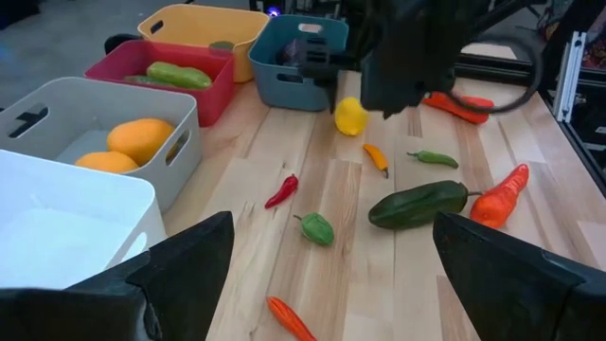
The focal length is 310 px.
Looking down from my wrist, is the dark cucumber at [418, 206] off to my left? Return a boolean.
false
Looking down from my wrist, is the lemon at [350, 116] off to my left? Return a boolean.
false
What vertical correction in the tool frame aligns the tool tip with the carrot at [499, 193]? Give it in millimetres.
In the gripper's own frame, the vertical correction needed to align with the carrot at [499, 193] is 84 millimetres down.
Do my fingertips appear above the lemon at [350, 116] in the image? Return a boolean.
False.
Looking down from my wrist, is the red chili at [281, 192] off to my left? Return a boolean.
true
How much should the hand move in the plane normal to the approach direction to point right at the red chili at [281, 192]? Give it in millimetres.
To line the gripper up with the red chili at [281, 192] in its own frame, it should move 40 millimetres left and 92 millimetres down.
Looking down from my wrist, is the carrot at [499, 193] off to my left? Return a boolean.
false
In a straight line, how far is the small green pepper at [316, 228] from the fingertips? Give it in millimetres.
Close to 215 millimetres.
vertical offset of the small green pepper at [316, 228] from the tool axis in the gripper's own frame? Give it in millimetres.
Move 109 millimetres down.
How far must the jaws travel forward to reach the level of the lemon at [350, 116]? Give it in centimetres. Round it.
Around 34 centimetres forward.
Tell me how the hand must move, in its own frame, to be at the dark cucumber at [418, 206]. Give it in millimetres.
It's 113 millimetres right, 94 millimetres down and 210 millimetres forward.
